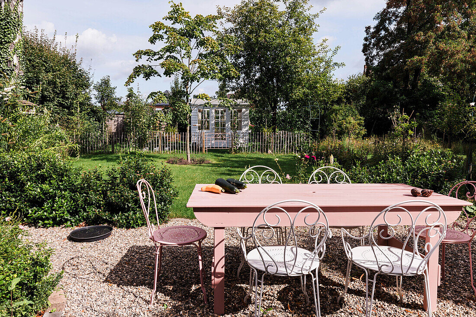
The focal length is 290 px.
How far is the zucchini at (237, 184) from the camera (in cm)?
303.3
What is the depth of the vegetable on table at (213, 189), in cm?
287.5
